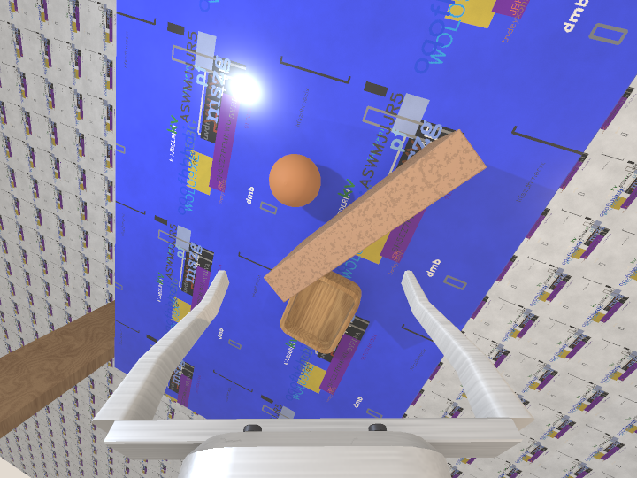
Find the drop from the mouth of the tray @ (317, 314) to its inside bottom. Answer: 21 millimetres.
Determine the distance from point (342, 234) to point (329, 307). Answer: 205 millimetres.
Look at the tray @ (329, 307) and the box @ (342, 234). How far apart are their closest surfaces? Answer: 10 millimetres.
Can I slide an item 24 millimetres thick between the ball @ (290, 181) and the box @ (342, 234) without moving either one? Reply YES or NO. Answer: YES.
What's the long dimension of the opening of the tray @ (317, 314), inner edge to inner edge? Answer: 112 millimetres.
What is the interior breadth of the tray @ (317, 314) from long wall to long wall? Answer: 83 millimetres.
